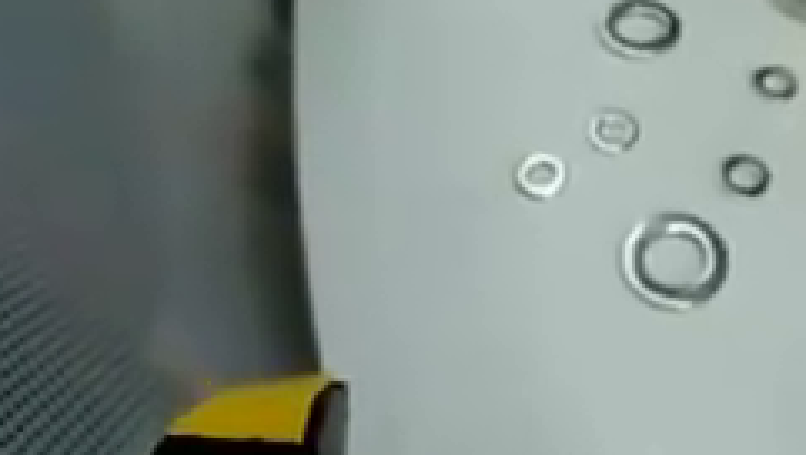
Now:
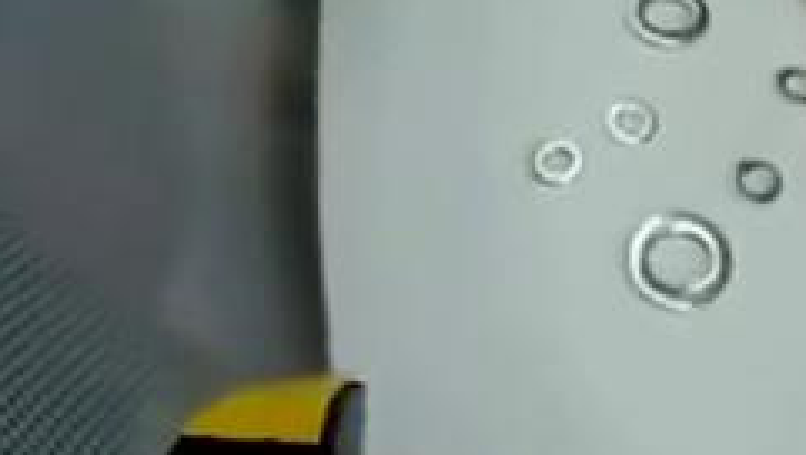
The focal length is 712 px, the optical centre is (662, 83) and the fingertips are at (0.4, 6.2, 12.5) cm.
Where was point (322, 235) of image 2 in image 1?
[308, 265]
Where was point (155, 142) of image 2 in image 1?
[133, 172]
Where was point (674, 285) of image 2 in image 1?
[670, 285]
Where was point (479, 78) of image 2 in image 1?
[457, 101]
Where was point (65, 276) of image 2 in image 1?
[43, 295]
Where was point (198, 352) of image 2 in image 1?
[183, 377]
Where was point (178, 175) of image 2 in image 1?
[158, 206]
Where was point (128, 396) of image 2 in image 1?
[110, 415]
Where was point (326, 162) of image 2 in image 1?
[306, 193]
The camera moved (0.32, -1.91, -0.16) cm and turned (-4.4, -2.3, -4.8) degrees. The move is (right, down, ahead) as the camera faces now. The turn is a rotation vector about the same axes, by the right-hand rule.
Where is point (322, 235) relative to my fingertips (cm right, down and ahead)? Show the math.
Same point in image 1: (308, 265)
Lens distortion: large, but it mostly cancels out here
Without the rotation = (308, 265) rotated by (4.4, 2.3, 4.8) degrees = (337, 177)
Disparity in y = 177 - 235 = -58 px
Pixels from centre = 177 - 83 = 94 px
Depth = (focal length × move down - pixels from centre × move ahead) / disparity = (712 × (-1.91) - 94 × (-0.16)) / (-58) = (-1359.92 - (-15.04)) / (-58) = -1344.88 / (-58) = 23.2 cm
Right of the camera ≈ -12.3 cm
Down from the camera ≈ 5.5 cm
Offset = (right, down, depth) - fingertips = (-12.3, 5.5, 23.2) - (0.4, 6.2, 12.5) = (-12.7, -0.7, 10.7) cm
Between the fingers? no
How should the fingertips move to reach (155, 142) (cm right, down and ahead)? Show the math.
Same point in image 1: (133, 172)
Lens distortion: large, but it mostly cancels out here
Without the rotation = (133, 172) rotated by (4.4, 2.3, 4.8) degrees = (175, 73)
Disparity in y = 73 - 142 = -69 px
Pixels from centre = 73 - 83 = -10 px
Depth = (focal length × move down - pixels from centre × move ahead) / disparity = (712 × (-1.91) - (-10) × (-0.16)) / (-69) = (-1359.92 - 1.6) / (-69) = -1361.52 / (-69) = 19.7 cm
Right of the camera ≈ -17.3 cm
Down from the camera ≈ 2.0 cm
Offset = (right, down, depth) - fingertips = (-17.3, 2.0, 19.7) - (0.4, 6.2, 12.5) = (-17.7, -4.2, 7.2) cm
Between the fingers? no
